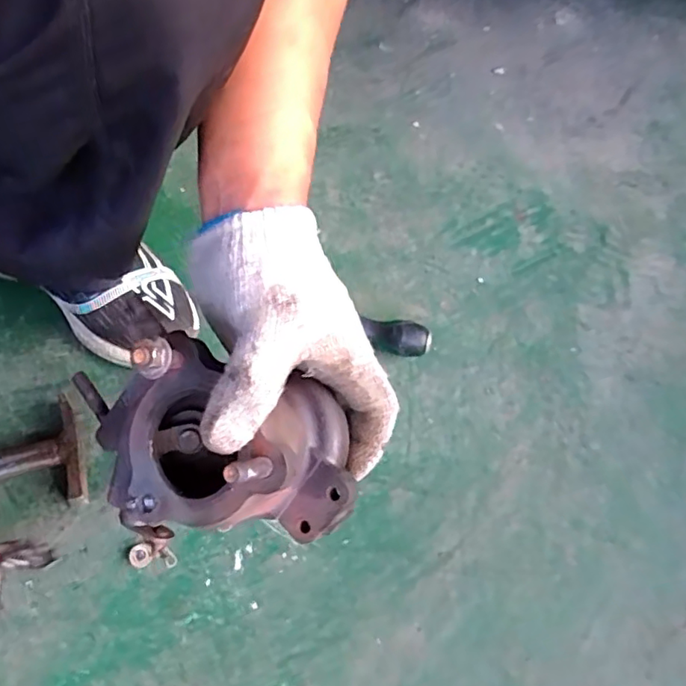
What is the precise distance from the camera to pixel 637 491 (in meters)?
0.542

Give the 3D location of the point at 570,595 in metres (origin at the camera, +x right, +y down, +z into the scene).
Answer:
(0.184, 0.208, 0.485)

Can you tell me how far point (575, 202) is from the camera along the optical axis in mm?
725

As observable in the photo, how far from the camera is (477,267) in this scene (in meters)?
0.661

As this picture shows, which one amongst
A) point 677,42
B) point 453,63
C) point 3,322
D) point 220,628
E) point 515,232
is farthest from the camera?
point 677,42

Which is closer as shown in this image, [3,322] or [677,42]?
[3,322]

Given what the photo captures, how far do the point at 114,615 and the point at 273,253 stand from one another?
0.320 m

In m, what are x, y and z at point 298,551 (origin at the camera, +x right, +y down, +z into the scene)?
(-0.038, 0.173, 0.465)

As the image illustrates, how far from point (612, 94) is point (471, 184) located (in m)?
0.322

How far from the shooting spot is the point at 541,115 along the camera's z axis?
0.841m

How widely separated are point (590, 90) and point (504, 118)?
0.514ft

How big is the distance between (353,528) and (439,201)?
0.412 meters

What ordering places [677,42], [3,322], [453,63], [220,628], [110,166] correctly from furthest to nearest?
[677,42] > [453,63] > [3,322] > [220,628] > [110,166]

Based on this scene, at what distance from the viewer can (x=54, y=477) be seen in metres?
0.465

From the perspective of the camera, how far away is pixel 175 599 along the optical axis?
1.410ft

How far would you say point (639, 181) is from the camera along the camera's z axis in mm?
766

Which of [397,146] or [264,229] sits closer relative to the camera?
[264,229]

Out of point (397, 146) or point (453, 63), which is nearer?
point (397, 146)

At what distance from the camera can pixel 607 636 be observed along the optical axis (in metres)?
0.472

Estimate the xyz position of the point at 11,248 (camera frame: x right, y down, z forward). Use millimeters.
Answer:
(-249, -71, 401)

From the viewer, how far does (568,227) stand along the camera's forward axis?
0.705m

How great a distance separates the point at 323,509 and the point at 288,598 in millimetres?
176
